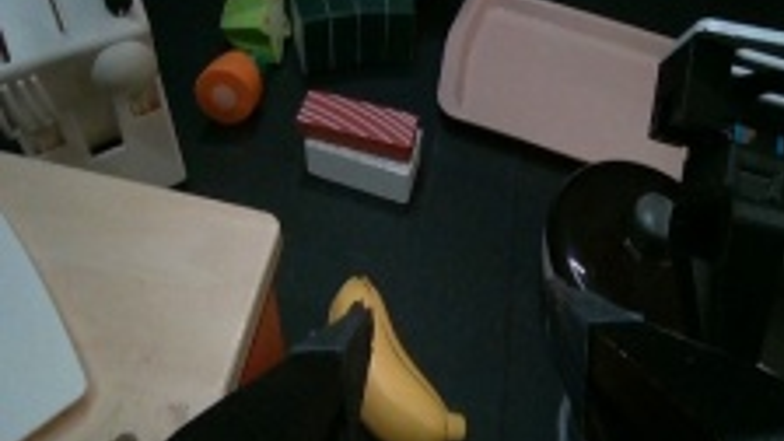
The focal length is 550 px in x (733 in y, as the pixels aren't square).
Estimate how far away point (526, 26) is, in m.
0.505
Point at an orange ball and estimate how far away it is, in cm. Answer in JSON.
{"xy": [229, 89], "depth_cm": 37.8}
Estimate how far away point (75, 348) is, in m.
0.171
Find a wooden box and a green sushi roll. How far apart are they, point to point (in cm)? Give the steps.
Wooden box: pixel (106, 306), depth ~ 18.0 cm
Green sushi roll: pixel (344, 19), depth ~ 41.2 cm
Difference in the image plane ~ 14.3 cm
Depth difference = 41.2 - 18.0 = 23.2 cm
Distance = sqrt(difference in the image plane**2 + depth difference**2) = sqrt(14.3**2 + 23.2**2) = 27.3 cm
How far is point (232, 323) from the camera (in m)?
0.182
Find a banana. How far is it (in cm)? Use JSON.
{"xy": [393, 369], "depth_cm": 27.4}
